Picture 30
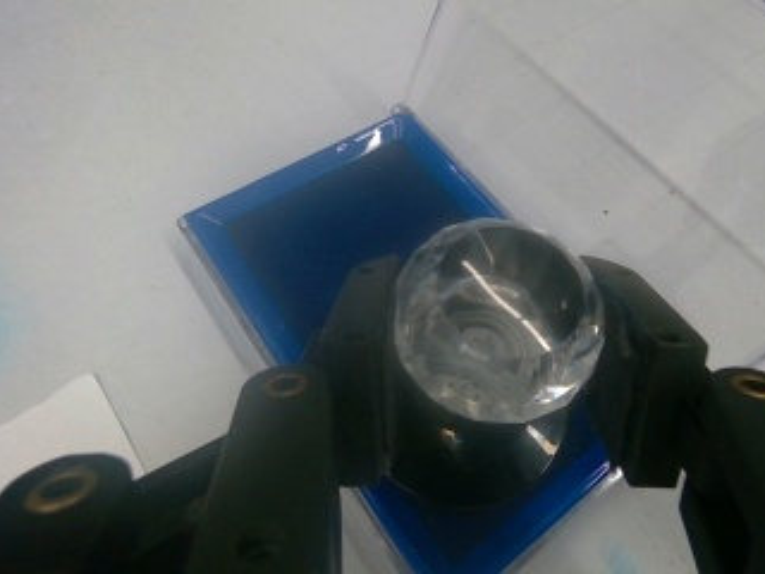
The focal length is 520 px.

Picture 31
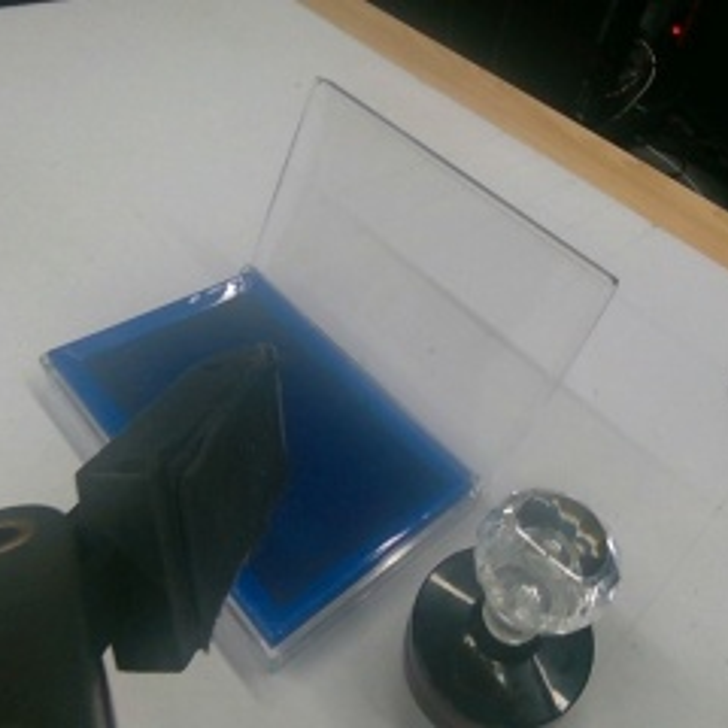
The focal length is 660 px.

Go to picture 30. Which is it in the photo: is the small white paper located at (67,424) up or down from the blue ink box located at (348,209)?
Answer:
down
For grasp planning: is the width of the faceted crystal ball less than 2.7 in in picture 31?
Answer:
yes
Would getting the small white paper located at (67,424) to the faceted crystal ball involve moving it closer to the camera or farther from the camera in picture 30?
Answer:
closer
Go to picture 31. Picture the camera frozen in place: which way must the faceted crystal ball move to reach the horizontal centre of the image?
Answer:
left
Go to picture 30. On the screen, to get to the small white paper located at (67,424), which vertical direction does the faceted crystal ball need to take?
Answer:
down
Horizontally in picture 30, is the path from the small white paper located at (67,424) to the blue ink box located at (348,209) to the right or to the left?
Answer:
right
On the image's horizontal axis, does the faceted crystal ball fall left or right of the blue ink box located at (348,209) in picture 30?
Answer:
right
